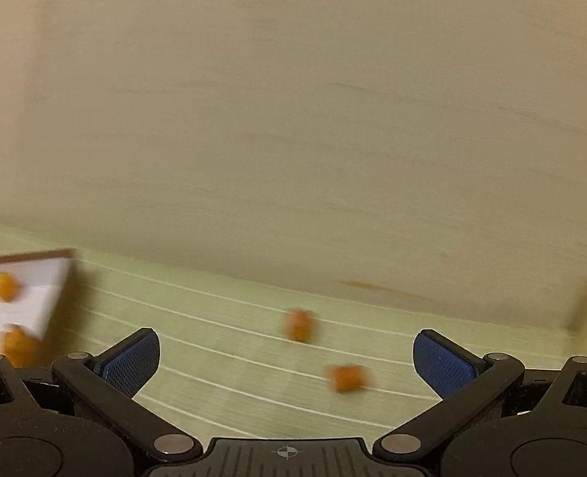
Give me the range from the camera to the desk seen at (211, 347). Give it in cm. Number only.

32.5

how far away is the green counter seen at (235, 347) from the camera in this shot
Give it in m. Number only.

0.325

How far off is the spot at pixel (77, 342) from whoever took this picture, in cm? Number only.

31.6

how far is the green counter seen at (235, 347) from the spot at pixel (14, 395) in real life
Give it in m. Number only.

0.272

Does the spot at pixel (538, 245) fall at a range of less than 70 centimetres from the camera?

Yes

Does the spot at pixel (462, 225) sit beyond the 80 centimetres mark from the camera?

No

